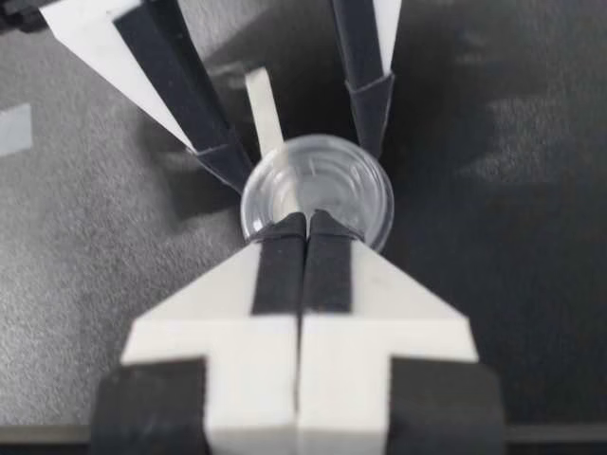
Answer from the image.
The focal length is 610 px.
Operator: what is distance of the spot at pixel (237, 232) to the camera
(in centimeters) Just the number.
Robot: 22.2
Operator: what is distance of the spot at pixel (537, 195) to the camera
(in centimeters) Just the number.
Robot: 20.3
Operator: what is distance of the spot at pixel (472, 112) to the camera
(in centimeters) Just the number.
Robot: 21.6
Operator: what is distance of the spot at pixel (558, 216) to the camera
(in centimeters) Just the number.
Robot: 19.9
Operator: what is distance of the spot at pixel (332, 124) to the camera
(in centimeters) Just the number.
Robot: 22.7
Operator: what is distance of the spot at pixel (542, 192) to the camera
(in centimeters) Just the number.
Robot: 20.3
